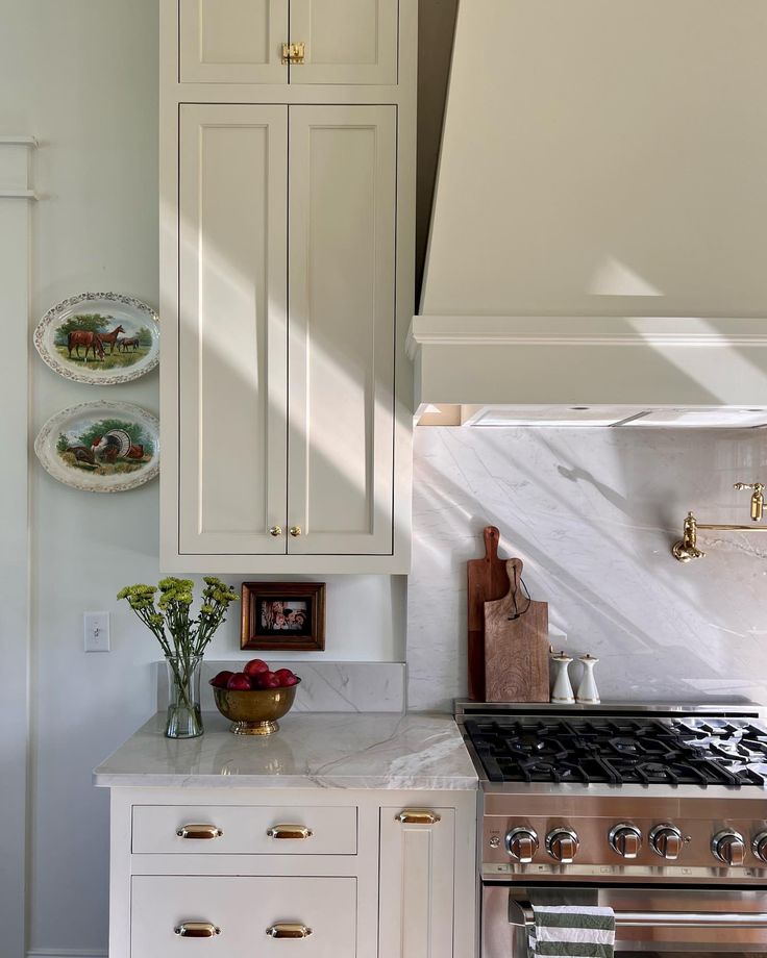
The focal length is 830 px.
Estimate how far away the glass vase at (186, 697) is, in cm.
202.7
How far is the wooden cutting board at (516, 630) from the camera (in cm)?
227.5
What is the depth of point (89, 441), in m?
2.336
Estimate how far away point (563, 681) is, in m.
2.264
